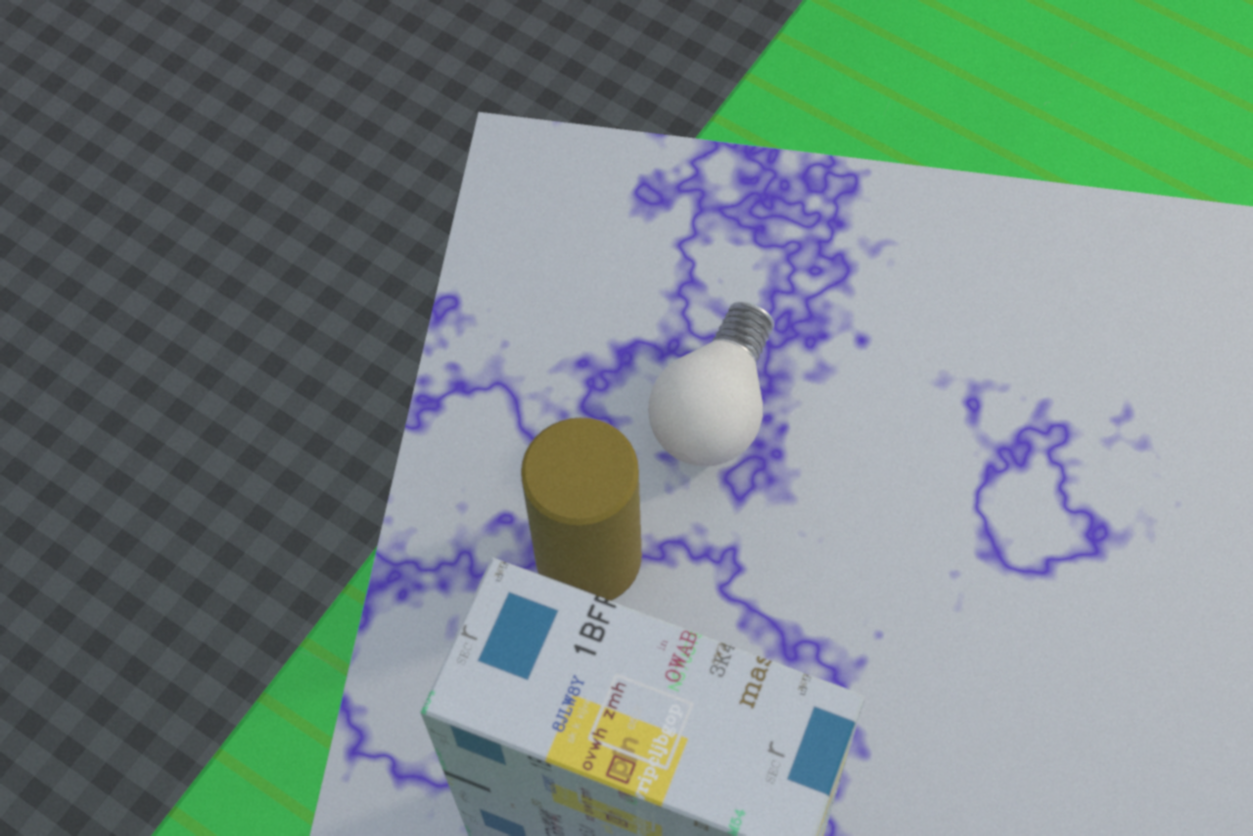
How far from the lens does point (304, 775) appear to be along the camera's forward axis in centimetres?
60.3

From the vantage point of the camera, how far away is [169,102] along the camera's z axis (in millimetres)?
1754

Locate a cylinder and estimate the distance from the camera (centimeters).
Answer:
(583, 506), 56.4 centimeters

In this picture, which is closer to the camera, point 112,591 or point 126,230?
point 112,591

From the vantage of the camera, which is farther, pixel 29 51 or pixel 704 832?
pixel 29 51

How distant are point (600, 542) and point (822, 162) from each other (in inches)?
7.66

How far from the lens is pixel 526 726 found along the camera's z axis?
1.433 feet

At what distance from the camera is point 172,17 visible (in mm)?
1796

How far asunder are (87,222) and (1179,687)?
1.296 metres

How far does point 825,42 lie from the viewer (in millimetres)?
722

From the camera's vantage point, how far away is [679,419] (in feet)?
2.030

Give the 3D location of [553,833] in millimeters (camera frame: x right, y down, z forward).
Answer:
(-19, 108, 498)

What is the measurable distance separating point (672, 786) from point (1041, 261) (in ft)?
1.034

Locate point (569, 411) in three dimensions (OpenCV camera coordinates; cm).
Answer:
(-2.0, -0.2, 65.7)

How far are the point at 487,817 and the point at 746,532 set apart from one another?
0.527 feet

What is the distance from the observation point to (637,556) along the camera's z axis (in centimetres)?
61.5

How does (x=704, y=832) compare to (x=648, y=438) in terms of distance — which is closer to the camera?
(x=704, y=832)

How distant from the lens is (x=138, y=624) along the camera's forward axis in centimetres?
153.3
